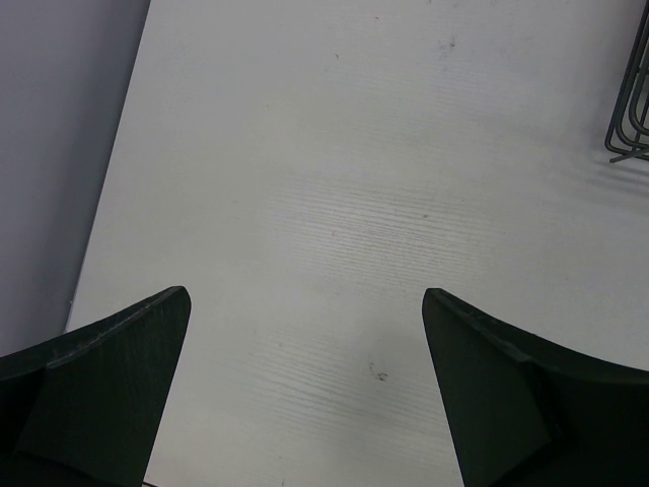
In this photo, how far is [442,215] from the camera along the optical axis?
0.31 m

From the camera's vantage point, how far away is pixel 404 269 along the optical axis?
12.39 inches

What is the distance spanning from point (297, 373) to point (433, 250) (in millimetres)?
147

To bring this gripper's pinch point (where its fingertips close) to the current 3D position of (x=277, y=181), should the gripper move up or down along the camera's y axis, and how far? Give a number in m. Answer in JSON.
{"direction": "up", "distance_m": 0.076}

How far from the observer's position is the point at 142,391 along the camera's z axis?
0.364 feet

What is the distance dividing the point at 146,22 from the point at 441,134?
0.993 feet

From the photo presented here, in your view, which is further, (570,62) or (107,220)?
(107,220)

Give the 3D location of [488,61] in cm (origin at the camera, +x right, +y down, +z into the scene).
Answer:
(13.7, -15.4, 32.0)

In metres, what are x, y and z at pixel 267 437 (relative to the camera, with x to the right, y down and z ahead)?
(-0.043, 0.152, 0.320)

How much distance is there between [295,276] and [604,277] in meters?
0.23

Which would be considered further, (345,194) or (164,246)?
(164,246)

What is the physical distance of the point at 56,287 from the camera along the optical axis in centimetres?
37.8

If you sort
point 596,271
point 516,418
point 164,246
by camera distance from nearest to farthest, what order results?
1. point 516,418
2. point 596,271
3. point 164,246

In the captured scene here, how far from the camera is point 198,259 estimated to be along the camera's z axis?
347 millimetres

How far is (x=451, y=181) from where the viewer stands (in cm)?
31.5

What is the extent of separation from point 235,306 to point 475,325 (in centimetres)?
26.0

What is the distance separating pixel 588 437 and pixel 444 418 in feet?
0.86

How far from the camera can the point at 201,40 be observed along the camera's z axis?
0.37m

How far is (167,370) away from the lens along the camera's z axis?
129 millimetres

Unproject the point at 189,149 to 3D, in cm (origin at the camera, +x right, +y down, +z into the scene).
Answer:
(-11.9, -9.1, 35.9)

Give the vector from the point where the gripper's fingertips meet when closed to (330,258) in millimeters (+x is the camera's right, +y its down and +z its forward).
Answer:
(14, -10, 177)

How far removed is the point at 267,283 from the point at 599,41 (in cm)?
32.6

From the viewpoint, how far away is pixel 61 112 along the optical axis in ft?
1.15

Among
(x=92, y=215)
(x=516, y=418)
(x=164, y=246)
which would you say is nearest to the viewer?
(x=516, y=418)

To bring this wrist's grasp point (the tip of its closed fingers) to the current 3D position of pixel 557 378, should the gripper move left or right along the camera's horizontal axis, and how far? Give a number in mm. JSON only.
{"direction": "right", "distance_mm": 46}

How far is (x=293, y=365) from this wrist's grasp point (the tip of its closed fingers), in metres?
0.19

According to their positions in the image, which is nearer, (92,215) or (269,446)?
(269,446)
